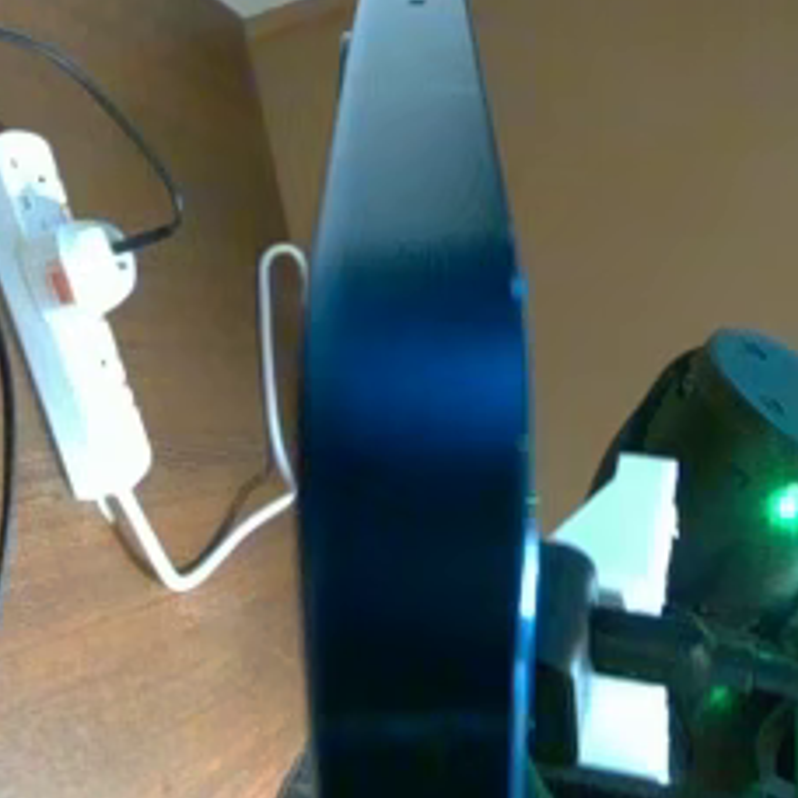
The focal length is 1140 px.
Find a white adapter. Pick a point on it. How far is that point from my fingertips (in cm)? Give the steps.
Where the fingertips would meet: at (414, 796), depth ≈ 9.5 cm
White adapter: at (61, 264), depth ≈ 59.1 cm
Forward = object depth - fingertip depth = 59.1 - 9.5 = 49.6 cm
Right of the fingertips ≈ -18.9 cm
Down from the fingertips ≈ -10.1 cm
Straight-line distance = sqrt(forward^2 + right^2 + down^2) = sqrt(49.6^2 + (-18.9)^2 + (-10.1)^2) = 54.0 cm
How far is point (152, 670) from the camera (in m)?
0.674
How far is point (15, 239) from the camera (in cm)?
60.6
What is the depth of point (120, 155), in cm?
77.8
